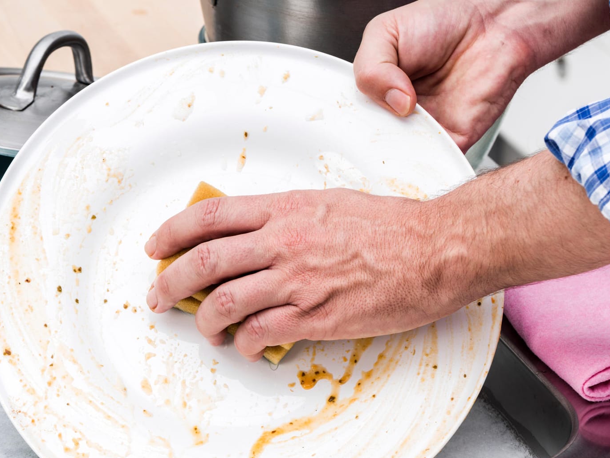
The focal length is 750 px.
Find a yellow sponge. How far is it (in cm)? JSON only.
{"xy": [200, 296], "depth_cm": 37.4}
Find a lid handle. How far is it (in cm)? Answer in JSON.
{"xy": [38, 64], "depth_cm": 45.0}
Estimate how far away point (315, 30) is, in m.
0.432
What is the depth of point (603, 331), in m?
0.378
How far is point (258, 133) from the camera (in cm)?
41.3
